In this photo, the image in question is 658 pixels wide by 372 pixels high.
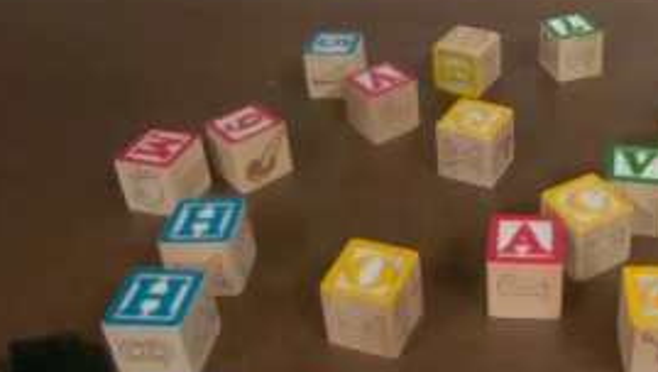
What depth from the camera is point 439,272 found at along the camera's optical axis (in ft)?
1.160

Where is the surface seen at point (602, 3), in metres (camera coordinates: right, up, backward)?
(0.198, 0.132, -0.546)

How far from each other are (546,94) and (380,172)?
11.9 cm

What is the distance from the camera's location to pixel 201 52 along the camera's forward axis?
21.73 inches

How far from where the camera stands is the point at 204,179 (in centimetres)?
41.8

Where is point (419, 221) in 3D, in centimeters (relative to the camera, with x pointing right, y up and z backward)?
(4.4, -1.7, -38.3)

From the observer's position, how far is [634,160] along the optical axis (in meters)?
0.346

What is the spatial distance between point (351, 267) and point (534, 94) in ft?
0.654

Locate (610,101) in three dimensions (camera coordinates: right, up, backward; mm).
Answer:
(163, 48, -443)

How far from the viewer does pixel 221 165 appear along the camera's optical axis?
1.379 feet

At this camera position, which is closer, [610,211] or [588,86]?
[610,211]

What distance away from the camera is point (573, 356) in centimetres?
30.5

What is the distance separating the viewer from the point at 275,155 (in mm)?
419

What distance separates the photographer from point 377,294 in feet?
1.009

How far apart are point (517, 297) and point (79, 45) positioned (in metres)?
0.387

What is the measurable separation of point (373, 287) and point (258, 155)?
0.127 metres

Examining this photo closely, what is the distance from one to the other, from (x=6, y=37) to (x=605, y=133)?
0.426 m

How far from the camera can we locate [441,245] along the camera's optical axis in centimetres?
36.6

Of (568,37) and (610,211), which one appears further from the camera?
(568,37)
